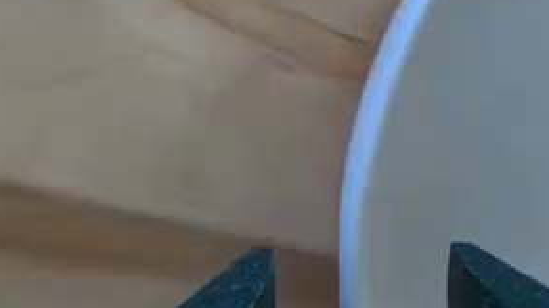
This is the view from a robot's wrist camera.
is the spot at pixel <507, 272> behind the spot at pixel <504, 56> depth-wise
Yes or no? no
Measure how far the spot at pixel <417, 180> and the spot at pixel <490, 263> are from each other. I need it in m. 0.044 m
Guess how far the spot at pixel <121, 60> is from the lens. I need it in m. 0.113 m
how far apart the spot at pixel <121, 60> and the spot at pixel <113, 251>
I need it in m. 0.037 m
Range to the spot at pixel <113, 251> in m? 0.121 m
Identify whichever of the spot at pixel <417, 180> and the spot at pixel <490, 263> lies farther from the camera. the spot at pixel <417, 180>
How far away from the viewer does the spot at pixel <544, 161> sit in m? 0.152 m
